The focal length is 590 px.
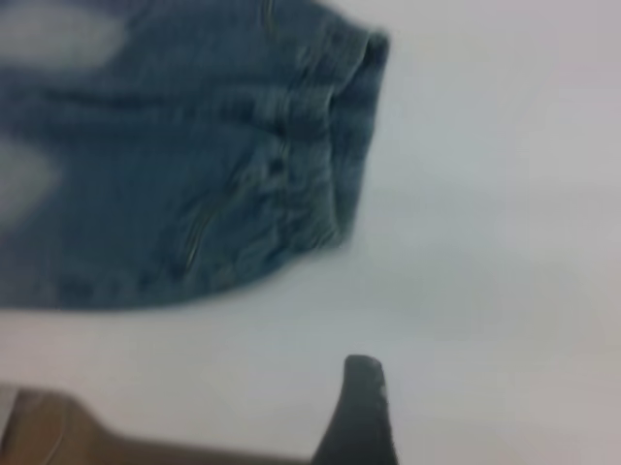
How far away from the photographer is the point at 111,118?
1.712 ft

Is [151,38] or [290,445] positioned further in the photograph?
[151,38]

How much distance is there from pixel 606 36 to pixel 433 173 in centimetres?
20.3

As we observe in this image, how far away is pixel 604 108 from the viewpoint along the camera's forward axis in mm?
473

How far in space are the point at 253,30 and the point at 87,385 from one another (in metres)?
0.33

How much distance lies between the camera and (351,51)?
516 mm

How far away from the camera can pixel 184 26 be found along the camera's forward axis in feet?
1.80

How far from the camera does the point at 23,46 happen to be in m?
0.56

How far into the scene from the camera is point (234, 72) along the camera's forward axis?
0.52 meters

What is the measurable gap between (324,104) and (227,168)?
97mm

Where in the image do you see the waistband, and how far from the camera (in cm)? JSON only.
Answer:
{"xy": [340, 145], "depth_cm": 47.9}

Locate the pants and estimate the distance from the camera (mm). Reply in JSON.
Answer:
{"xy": [176, 165], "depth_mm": 493}

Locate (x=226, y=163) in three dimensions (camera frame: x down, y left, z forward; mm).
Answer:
(-61, 64, 484)

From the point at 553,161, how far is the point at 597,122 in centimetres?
5.1

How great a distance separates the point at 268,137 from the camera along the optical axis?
485mm

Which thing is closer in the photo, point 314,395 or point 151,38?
point 314,395

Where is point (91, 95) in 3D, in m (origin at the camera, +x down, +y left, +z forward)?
(-0.128, 0.191, 0.532)

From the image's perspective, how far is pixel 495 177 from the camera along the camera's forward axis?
0.46m

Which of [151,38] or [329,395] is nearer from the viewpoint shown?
[329,395]
